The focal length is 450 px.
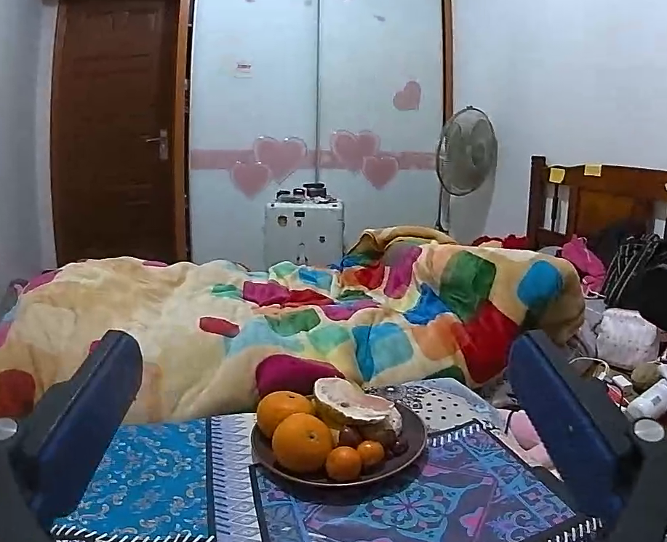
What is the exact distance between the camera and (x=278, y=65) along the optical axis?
215.2 centimetres

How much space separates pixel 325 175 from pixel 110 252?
1515 mm

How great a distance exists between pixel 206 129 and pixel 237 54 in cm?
43.2

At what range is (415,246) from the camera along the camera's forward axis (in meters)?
1.190

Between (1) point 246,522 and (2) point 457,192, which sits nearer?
(1) point 246,522

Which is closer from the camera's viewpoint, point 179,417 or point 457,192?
point 179,417

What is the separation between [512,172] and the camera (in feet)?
6.610

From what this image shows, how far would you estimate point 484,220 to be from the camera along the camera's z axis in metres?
2.274

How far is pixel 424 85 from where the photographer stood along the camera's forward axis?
2381mm

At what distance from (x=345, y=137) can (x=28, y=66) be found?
80.01 inches

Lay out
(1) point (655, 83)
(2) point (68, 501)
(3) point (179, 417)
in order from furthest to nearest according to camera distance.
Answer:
(1) point (655, 83) → (3) point (179, 417) → (2) point (68, 501)

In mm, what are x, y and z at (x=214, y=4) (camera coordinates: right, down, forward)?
(-625, -1370, 1972)

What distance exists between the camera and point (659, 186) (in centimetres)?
119.4

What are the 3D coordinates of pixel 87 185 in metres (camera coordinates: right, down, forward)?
(-1.592, -0.506, 2.543)

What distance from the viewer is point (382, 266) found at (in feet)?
4.357

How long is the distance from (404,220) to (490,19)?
1.228 m

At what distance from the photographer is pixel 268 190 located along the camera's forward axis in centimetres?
230.2

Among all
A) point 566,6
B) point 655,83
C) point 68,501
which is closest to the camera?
point 68,501

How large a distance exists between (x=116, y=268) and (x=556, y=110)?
5.781 feet

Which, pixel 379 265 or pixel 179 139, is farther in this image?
pixel 179 139

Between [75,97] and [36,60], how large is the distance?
0.384 meters

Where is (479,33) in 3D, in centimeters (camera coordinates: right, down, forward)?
(80.4, -125.7, 207.3)

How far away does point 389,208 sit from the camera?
2.487 metres
